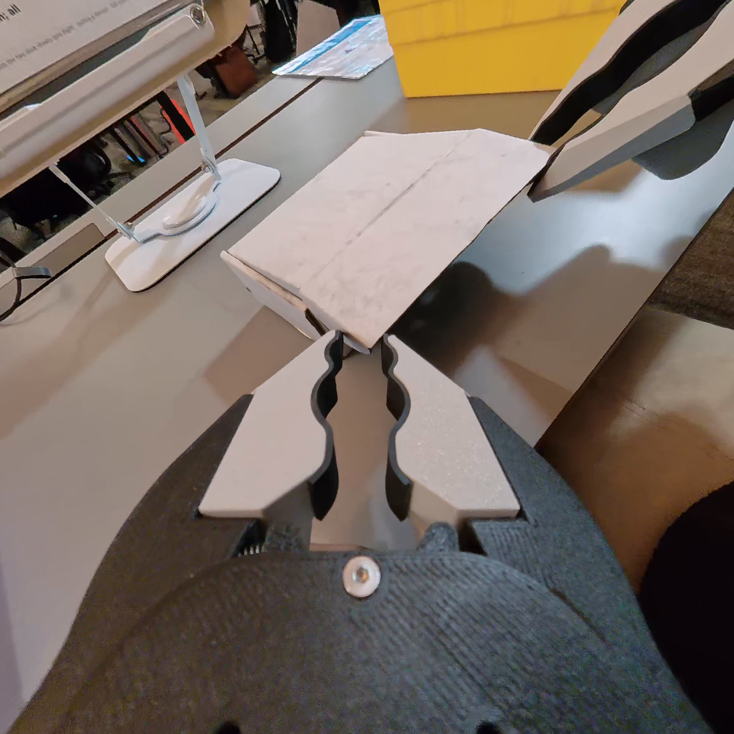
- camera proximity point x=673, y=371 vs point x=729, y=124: point x=729, y=124
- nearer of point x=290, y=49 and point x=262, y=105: point x=262, y=105
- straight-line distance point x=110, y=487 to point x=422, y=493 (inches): 9.5
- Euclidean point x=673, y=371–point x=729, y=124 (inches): 5.7
